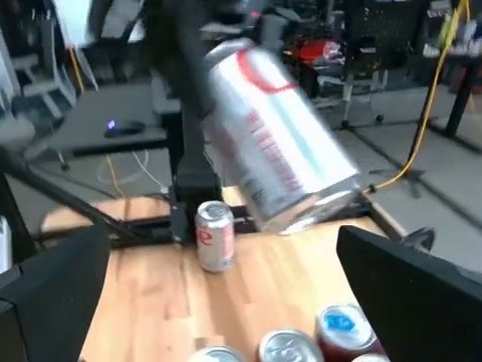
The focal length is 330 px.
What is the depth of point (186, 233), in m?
0.65
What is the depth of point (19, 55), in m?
3.13
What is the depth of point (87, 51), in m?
2.85
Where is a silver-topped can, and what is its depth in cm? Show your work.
Location: (287, 345)
Endpoints: (259, 345), (316, 345)
Apparent span = 316 - 259 = 57 px
Actual span ≈ 5.2 cm
Depth = focal length × actual span / apparent span = 330 × 5.2 / 57 = 30.1 cm
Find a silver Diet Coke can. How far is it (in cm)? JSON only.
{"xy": [213, 217], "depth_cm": 55.0}
